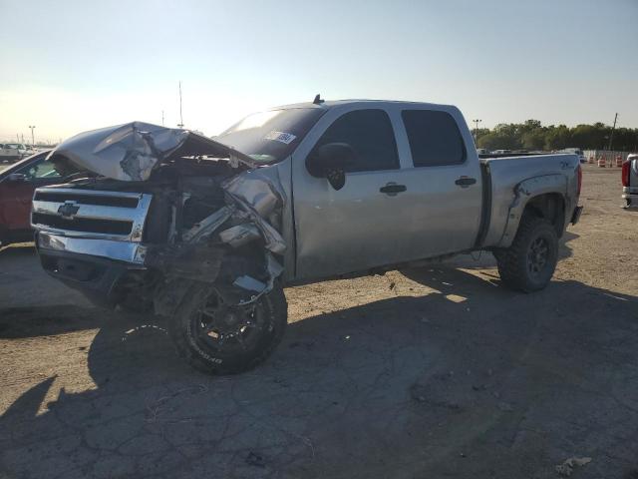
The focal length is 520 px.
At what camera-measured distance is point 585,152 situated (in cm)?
6594

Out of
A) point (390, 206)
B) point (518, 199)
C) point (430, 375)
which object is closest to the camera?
point (430, 375)

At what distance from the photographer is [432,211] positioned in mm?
5098

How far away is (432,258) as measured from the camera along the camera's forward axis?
17.8ft

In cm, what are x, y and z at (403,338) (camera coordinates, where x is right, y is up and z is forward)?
(76, -89, 468)

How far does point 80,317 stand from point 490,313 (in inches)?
165

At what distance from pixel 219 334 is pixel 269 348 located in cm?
39

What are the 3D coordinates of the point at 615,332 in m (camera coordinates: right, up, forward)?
(2.81, -0.88, 4.91)

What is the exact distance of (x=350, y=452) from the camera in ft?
9.56

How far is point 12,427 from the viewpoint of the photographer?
3088 millimetres

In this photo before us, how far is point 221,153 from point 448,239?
262 centimetres

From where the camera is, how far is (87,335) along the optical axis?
4648mm

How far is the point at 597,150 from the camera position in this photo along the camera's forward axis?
69062mm

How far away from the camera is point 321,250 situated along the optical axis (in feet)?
14.3

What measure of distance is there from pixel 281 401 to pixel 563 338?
2.79m

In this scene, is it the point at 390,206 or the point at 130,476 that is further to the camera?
the point at 390,206

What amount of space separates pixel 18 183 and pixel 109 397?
598 centimetres

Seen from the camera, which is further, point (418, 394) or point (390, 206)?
point (390, 206)

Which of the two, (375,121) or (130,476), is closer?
(130,476)

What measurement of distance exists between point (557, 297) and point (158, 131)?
4808mm

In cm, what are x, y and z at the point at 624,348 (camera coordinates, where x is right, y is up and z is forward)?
(266, -95, 451)

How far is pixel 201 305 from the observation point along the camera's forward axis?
372cm

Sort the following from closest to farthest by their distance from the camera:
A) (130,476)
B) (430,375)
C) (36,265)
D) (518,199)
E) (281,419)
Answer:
(130,476) < (281,419) < (430,375) < (518,199) < (36,265)
